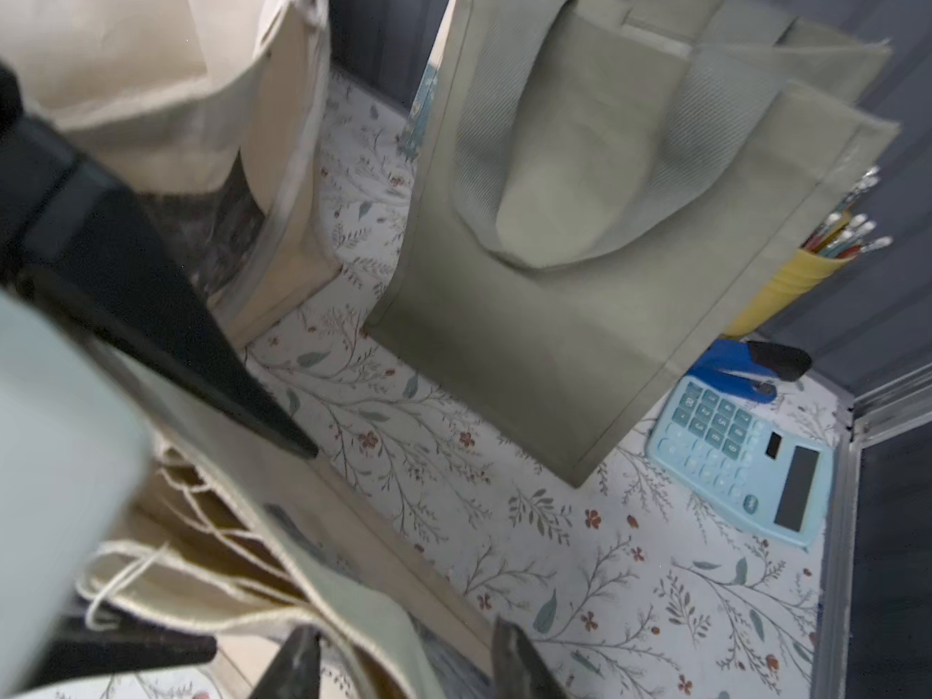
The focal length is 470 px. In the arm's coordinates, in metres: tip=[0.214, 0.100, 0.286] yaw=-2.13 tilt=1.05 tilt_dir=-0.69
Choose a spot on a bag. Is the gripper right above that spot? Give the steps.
Bag: pixel (650, 136)
Spot straight below the gripper: (326, 689)
Error right in the picture ≈ 0.137 m
Error up in the picture ≈ 0.238 m
Picture right, in the arm's axes = (cos(yaw), sin(yaw)) = (cos(-2.13), sin(-2.13)) = (-0.531, -0.848)
Picture up, in the arm's axes = (-sin(yaw), cos(yaw)) = (0.848, -0.531)
Move = error right × picture right + error up × picture up = 0.137 × (-0.531, -0.848) + 0.238 × (0.848, -0.531) = (0.129, -0.243) m
Goal = tip + move = (0.214, 0.100) + (0.129, -0.243) = (0.343, -0.143) m
Distance to move = √(0.129² + (-0.243)²) = 0.275 m
Lined up (within 0.02 m)? 0.275 ≥ 0.02, so no
